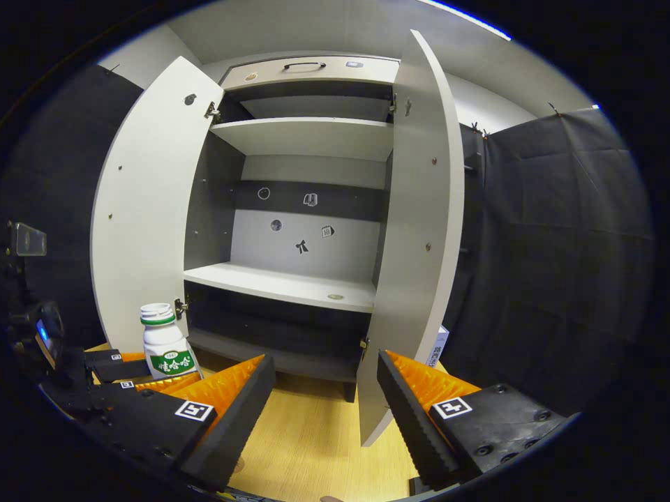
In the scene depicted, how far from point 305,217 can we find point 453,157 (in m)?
0.560

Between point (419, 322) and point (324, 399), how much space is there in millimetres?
510

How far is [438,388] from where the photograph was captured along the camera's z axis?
0.083m

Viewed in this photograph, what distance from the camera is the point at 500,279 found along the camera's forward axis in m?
0.831

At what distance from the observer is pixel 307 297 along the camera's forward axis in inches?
17.80

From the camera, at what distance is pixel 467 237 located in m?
0.993

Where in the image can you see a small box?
[437,346]

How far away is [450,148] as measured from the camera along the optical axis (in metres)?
0.164

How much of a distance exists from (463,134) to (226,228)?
1.336m

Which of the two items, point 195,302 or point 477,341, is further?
point 477,341

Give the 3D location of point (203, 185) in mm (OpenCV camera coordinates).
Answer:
(-345, -200, 494)

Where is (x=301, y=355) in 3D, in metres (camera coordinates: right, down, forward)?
(-0.090, 0.325, 0.547)

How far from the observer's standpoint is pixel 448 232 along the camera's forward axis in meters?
0.175

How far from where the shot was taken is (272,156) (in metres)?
0.678

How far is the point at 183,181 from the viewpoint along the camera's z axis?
406mm

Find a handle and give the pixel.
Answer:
(303, 66)

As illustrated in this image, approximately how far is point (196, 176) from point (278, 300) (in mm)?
515

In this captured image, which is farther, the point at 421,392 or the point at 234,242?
the point at 234,242

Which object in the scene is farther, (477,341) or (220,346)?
(477,341)
